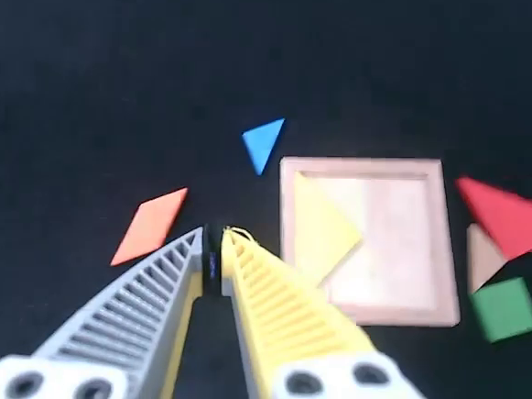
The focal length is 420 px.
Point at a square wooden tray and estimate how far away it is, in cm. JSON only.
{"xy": [363, 167], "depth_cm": 31.8}
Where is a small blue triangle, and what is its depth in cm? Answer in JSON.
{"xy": [263, 142], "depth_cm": 32.4}
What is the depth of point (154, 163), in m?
0.325
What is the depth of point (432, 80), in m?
0.337
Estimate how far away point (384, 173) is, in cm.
31.8
